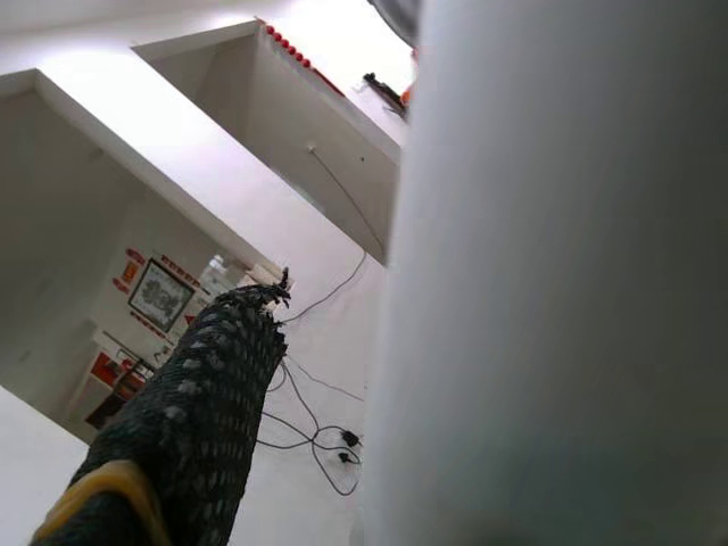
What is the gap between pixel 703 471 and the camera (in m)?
0.08

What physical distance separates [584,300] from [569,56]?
3.8 cm

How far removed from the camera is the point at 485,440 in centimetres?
8.5

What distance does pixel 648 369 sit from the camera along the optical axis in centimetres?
7.3

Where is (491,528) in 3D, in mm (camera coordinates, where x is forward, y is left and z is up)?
(88, -25, -50)

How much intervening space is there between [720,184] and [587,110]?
2.0cm

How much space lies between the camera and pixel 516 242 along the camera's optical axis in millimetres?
76

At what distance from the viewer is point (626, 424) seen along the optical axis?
0.253 feet

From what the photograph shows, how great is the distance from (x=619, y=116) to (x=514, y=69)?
1.8 cm

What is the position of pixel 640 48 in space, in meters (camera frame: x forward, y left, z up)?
(0.064, -0.039, 0.031)

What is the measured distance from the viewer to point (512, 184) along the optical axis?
0.248 feet

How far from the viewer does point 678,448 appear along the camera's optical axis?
77 millimetres

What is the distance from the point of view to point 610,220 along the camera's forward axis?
0.226 ft

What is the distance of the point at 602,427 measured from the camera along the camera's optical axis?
7.8 centimetres

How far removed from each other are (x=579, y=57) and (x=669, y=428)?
0.202 feet

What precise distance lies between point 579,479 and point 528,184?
0.05 meters

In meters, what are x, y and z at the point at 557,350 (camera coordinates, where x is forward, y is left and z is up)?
(0.077, -0.033, -0.014)

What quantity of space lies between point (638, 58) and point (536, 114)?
0.049 ft
